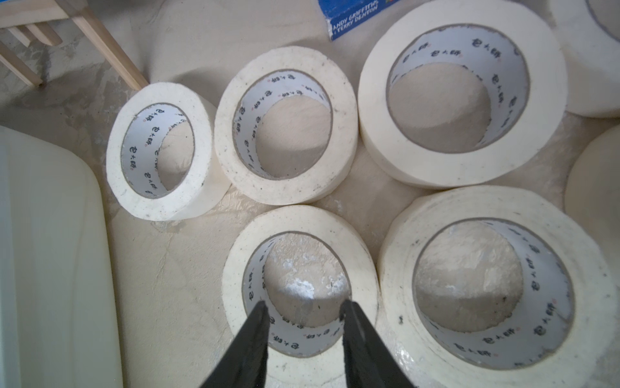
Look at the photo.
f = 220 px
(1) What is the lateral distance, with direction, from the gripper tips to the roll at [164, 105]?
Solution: left by 132 mm
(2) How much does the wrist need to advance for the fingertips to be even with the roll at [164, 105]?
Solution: approximately 148 mm
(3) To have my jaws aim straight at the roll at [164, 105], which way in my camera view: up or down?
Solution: up
